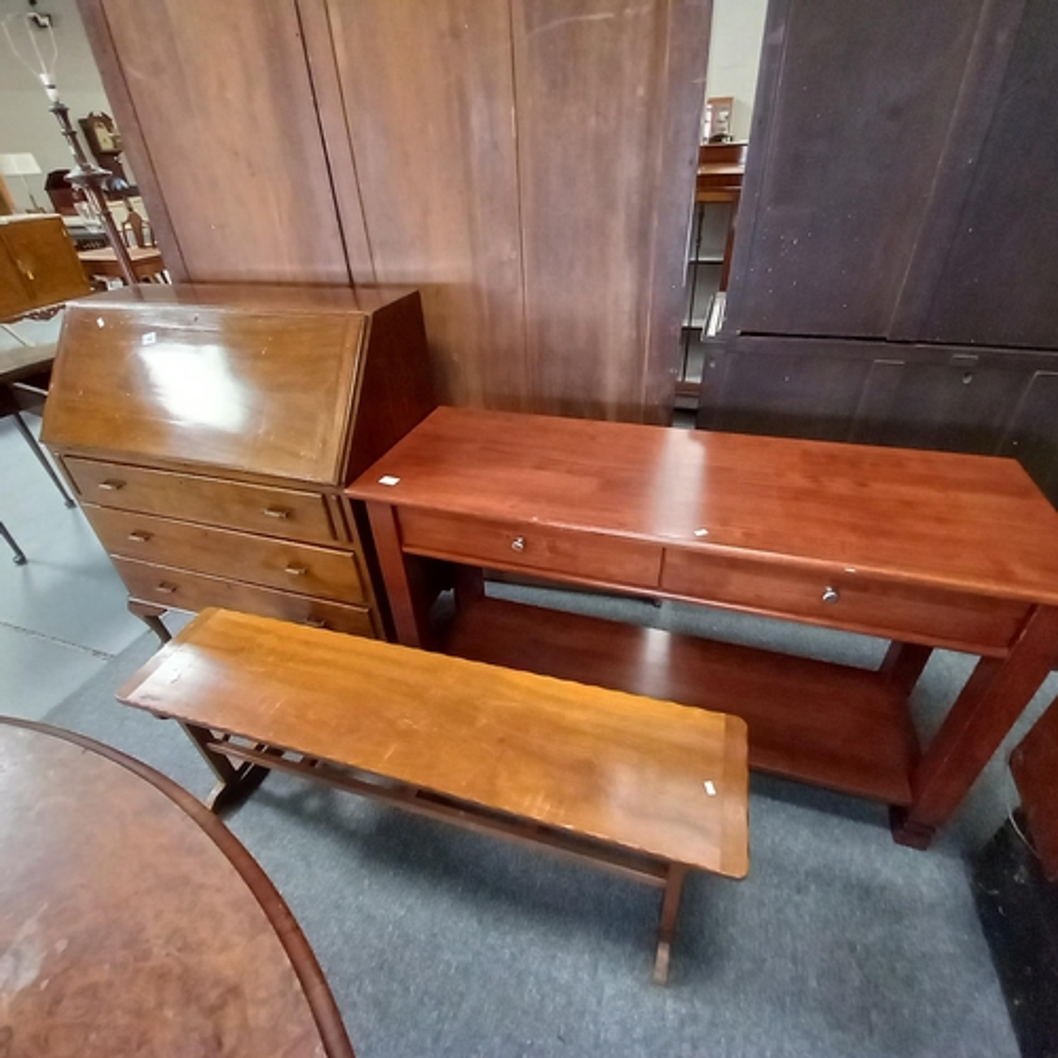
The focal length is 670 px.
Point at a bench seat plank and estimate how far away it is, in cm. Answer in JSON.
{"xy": [470, 733], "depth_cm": 114.7}
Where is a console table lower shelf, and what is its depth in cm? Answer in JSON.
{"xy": [720, 678], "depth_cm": 154.9}
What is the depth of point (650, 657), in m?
1.608
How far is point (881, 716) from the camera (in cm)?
145.2
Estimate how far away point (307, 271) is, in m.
1.703
